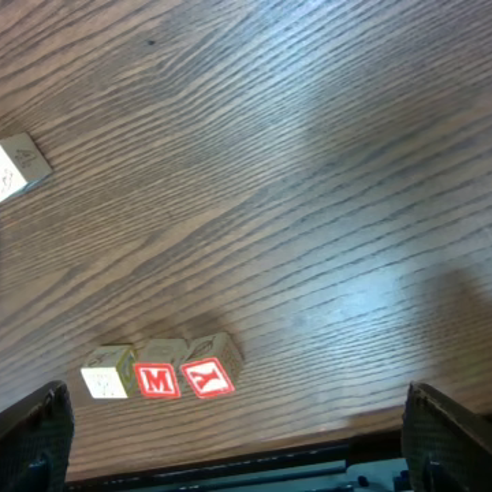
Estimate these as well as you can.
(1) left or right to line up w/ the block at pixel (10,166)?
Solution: left
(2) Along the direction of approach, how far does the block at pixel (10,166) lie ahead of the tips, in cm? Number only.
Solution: 19.2
